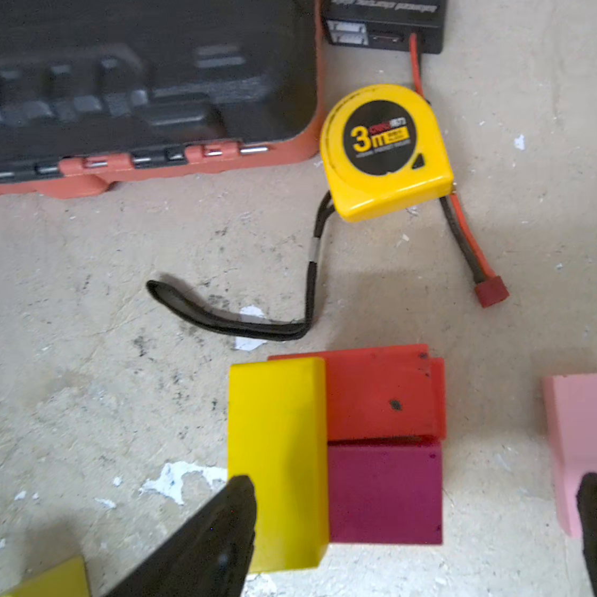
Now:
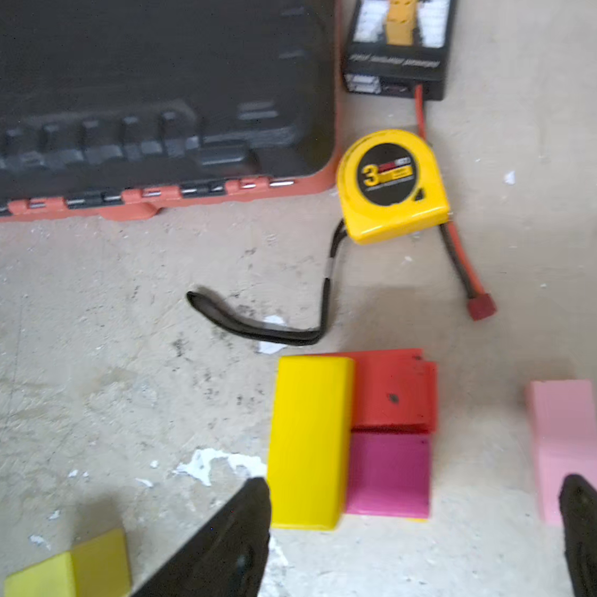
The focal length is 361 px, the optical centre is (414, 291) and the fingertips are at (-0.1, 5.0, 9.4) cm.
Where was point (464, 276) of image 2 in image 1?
[470, 256]
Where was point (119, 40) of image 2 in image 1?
out of view
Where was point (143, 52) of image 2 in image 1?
out of view
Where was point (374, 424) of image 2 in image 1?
[375, 435]
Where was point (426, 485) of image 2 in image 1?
[439, 504]
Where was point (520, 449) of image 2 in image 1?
[538, 452]
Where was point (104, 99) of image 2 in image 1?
[25, 43]
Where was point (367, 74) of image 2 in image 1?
[352, 21]
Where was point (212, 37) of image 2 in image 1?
out of view
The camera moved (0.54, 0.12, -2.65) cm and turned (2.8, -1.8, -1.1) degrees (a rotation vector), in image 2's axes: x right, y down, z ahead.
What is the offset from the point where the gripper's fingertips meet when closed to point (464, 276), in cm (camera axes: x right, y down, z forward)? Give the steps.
Same point in image 1: (470, 256)
Lens distortion: small
Without the rotation = (470, 256) rotated by (-2.8, 1.8, 1.1) degrees = (482, 275)
Shift in x = 482 - 464 = 18 px
Pixels from centre = 482 - 414 = 68 px
Depth = (focal length * move right - pixels from centre * move ahead) / shift = (361 * 0.54 - 68 * (-2.65)) / 18 = (194.94 - (-180.2)) / 18 = 375.14 / 18 = 20.8 cm
Right of the camera = (x - centre x) * depth / focal length = (464 - 414) * 20.8 / 361 = 2.9 cm
Down from the camera = (y - centre y) * depth / focal length = (276 - 291) * 20.8 / 361 = -0.9 cm
From the fingertips = (right, down, depth) - fingertips = (2.9, -0.9, 20.8) - (-0.1, 5.0, 9.4) = (3.0, -5.9, 11.4) cm
Between the fingers? no
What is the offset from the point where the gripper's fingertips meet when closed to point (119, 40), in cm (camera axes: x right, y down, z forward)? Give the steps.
Same point in image 1: out of view, so can't triangulate
Estimated depth ~ 19.0 cm
Right of the camera ~ -15.6 cm
Down from the camera ~ -12.4 cm
From the fingertips = (right, down, depth) - fingertips = (-15.6, -12.4, 19.0) - (-0.1, 5.0, 9.4) = (-15.5, -17.4, 9.6) cm
Between the fingers? no
